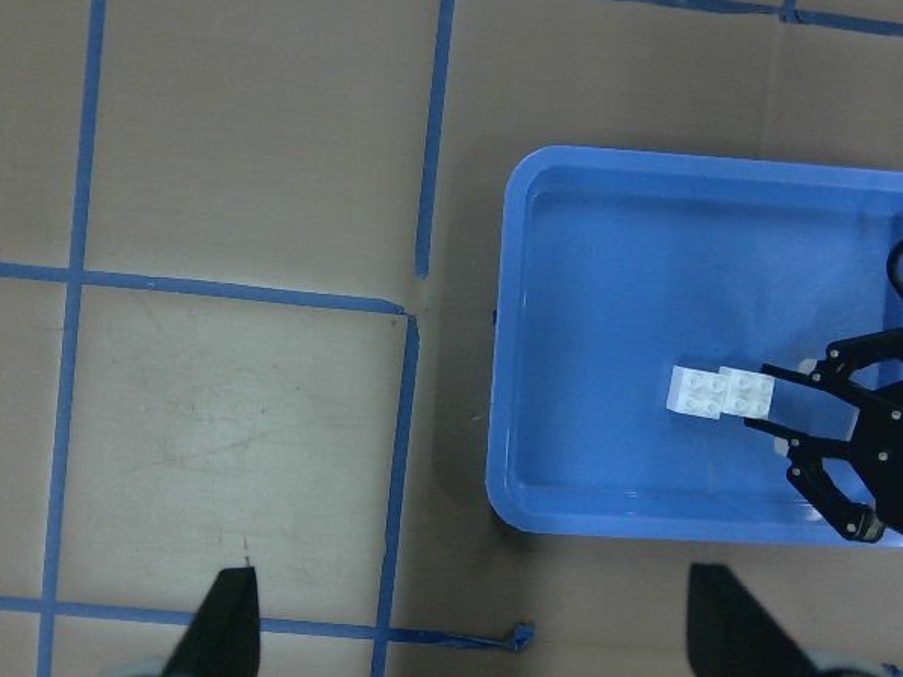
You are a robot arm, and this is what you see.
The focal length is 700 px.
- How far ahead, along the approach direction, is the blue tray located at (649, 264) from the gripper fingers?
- 35.7 cm.
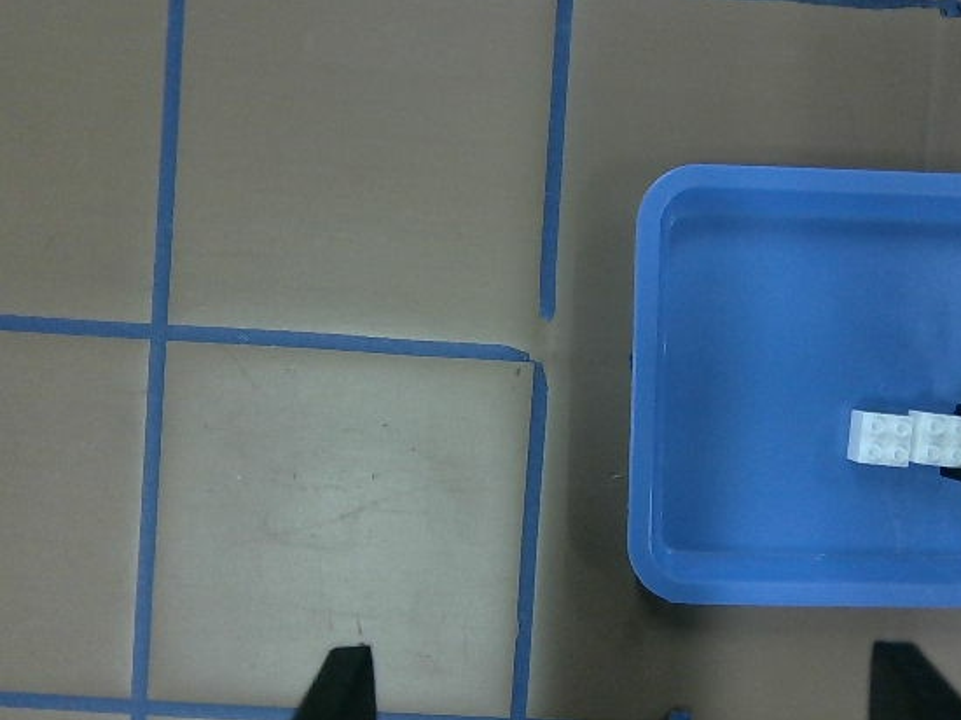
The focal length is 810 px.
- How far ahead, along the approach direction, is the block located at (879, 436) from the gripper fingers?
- 34.1 cm.
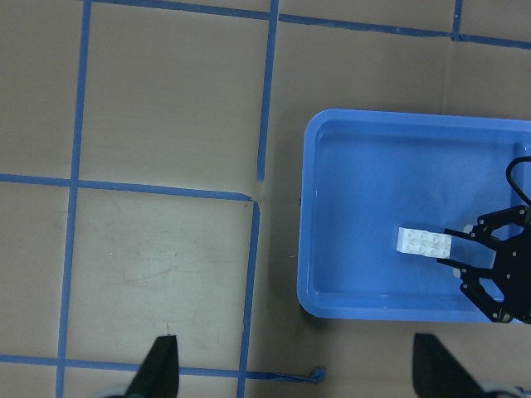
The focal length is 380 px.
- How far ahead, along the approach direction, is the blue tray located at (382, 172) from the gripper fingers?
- 36.4 cm.
